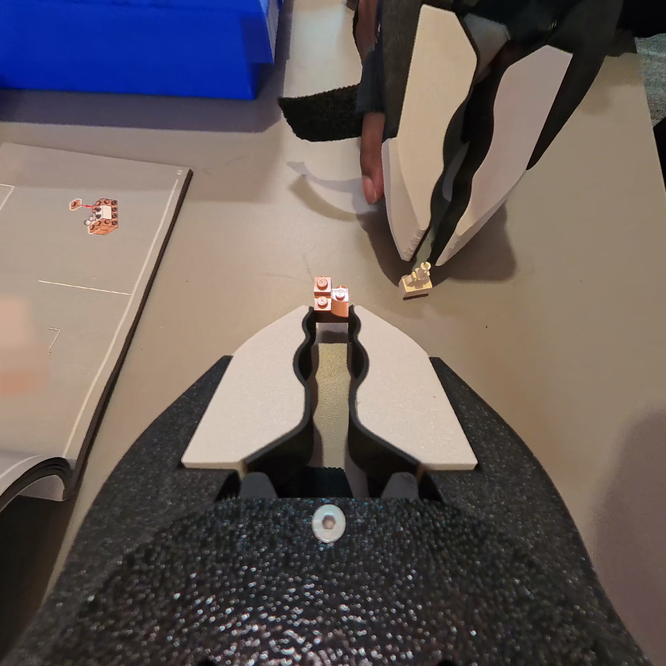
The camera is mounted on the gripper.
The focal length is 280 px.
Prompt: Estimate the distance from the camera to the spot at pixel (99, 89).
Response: ~20.3 centimeters.

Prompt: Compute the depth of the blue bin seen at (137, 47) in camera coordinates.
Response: ~17.6 centimeters.

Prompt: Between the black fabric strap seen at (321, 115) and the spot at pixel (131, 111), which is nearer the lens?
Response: The black fabric strap seen at (321, 115).

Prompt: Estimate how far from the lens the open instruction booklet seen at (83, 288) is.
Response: ~15.9 centimeters.

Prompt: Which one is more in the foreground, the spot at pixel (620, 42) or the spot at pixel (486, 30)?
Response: The spot at pixel (486, 30).

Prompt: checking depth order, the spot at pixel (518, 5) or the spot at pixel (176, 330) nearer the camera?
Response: The spot at pixel (518, 5).

